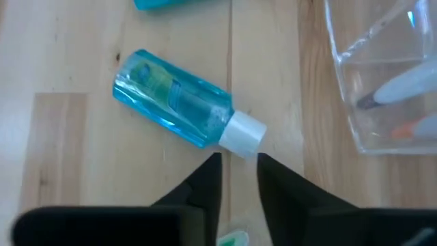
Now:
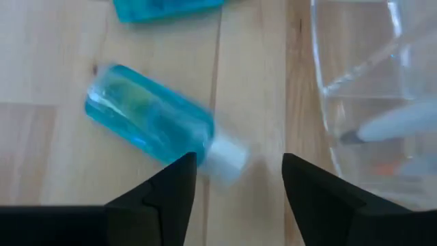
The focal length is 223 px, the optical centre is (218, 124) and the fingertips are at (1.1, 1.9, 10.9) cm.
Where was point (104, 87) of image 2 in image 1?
[128, 71]
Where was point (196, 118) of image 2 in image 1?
[215, 95]
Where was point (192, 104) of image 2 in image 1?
[210, 82]
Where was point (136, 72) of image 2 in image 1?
[157, 57]
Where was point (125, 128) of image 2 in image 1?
[151, 108]
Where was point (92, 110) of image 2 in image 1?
[120, 94]
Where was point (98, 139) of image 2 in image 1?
[126, 121]
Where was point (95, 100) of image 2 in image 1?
[122, 84]
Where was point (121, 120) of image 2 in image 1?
[146, 100]
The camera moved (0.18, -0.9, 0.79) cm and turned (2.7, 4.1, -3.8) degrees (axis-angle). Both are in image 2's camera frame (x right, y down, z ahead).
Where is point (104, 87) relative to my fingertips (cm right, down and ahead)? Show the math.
In image 1: (128, 71)
Lens distortion: small
Corrected for the turn = (128, 71) rotated by (-2.7, -4.1, 3.8) degrees = (113, 74)
Shift in y = 74 − 87 = -13 px
Pixels from centre = 74 − 124 = -50 px
Depth = (focal length × move down − pixels from centre × move ahead) / shift = (223 × (-0.9) − (-50) × 0.79) / (-13) = (-200.7 − (-39.5)) / (-13) = -161.2 / (-13) = 12.4 cm
Right of the camera = (x − centre x) × depth / focal length = (104 − 218) × 12.4 / 223 = -6.3 cm
Down from the camera = (y − centre y) × depth / focal length = (87 − 124) × 12.4 / 223 = -2.1 cm
From the fingertips = (right, down, depth) − fingertips = (-6.3, -2.1, 12.4) − (1.1, 1.9, 10.9) = (-7.4, -4.0, 1.5) cm
Would closing now pinch that exact spot? no
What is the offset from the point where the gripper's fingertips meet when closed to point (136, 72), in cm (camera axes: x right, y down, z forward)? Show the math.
In image 1: (157, 57)
Lens distortion: small
Corrected for the turn = (157, 57) rotated by (-2.7, -4.1, 3.8) degrees = (145, 63)
Shift in x = 145 − 136 = 9 px, too small to triangulate
Depth ≈ 12.8 cm
Right of the camera = (x − centre x) × depth / focal length = (136 − 218) × 12.8 / 223 = -4.7 cm
Down from the camera = (y − centre y) × depth / focal length = (72 − 124) × 12.8 / 223 = -3.0 cm
From the fingertips = (right, down, depth) − fingertips = (-4.7, -3.0, 12.8) − (1.1, 1.9, 10.9) = (-5.8, -4.9, 1.9) cm
Would closing now pinch that exact spot? no
